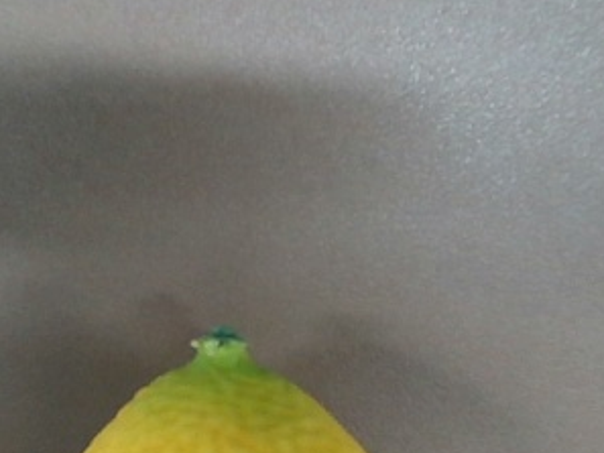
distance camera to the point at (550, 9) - 144 mm
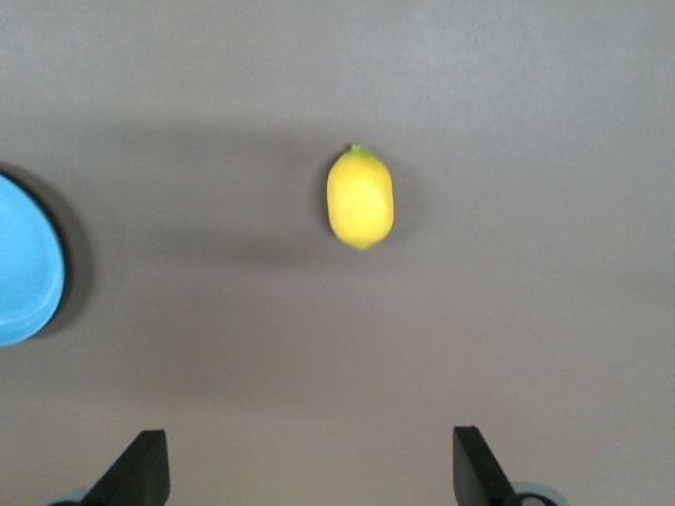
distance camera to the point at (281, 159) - 462 mm
